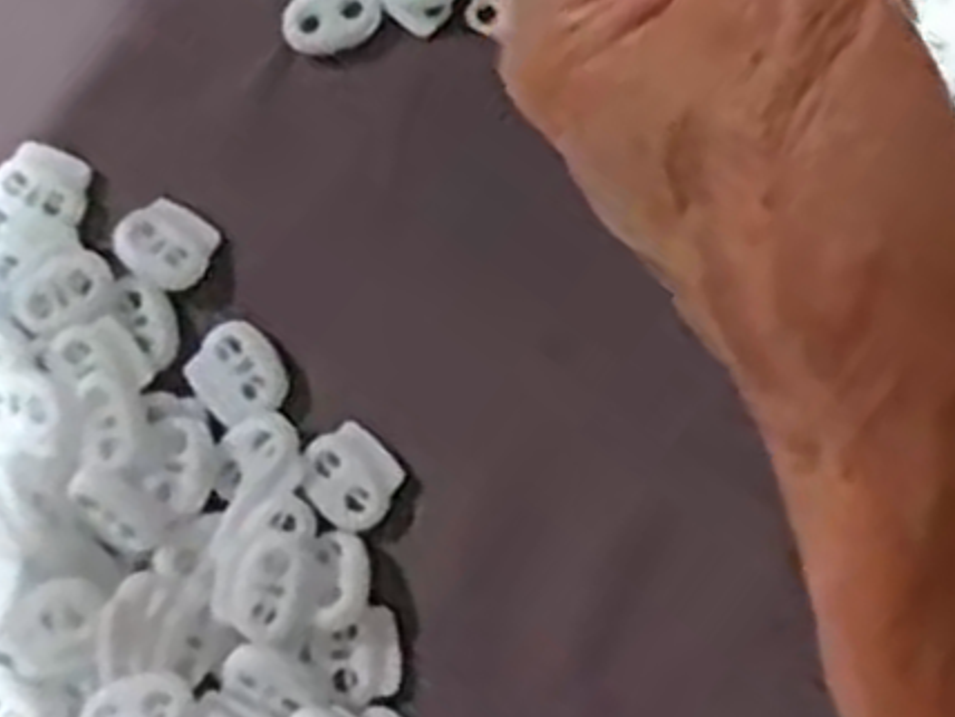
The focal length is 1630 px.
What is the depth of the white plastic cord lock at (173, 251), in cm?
36.6
